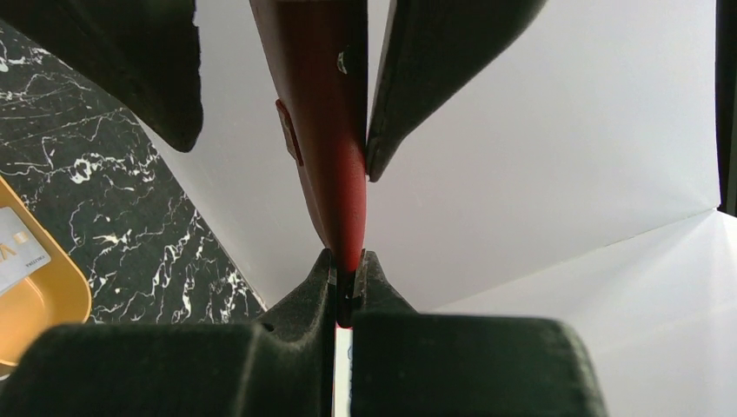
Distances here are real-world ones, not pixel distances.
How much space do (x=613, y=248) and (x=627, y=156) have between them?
20.3 centimetres

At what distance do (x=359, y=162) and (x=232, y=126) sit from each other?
58.2cm

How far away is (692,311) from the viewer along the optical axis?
64.8 cm

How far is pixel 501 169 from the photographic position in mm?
691

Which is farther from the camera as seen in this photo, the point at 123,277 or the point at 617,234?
the point at 617,234

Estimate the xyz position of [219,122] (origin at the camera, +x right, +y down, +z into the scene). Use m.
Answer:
(-0.248, -0.148, 0.622)

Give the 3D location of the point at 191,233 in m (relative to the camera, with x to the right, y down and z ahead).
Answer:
(-0.294, 0.034, 0.621)

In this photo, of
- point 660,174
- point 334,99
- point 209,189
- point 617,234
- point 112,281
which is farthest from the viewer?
point 617,234

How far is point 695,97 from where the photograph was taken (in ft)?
2.179

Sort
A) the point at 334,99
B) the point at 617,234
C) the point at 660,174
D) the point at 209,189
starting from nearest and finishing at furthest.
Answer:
the point at 334,99, the point at 209,189, the point at 660,174, the point at 617,234

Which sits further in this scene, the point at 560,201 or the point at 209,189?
the point at 560,201

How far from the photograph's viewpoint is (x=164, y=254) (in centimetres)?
53.2

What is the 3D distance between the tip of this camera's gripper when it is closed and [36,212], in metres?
0.387

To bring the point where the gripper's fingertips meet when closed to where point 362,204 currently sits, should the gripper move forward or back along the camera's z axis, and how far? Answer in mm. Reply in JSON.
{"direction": "back", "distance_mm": 35}

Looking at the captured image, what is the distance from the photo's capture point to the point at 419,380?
30 millimetres

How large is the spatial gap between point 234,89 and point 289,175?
0.166 m

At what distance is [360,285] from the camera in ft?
0.337

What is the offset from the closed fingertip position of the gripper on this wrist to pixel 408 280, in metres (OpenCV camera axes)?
(0.090, 0.123, 0.632)

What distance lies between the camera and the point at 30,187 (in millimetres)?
370

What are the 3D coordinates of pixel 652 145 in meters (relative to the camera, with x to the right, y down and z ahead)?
(0.533, -0.126, 0.702)

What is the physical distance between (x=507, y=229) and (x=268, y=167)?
1.564 feet

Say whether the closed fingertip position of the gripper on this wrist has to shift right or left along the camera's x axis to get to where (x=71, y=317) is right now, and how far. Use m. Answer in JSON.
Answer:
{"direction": "left", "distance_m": 0.253}

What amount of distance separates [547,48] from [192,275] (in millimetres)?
664

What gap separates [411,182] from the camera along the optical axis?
0.684 meters

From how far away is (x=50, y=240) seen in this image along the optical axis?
1.049 feet

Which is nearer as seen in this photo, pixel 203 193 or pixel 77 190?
pixel 77 190

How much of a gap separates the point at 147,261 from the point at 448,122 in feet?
1.643
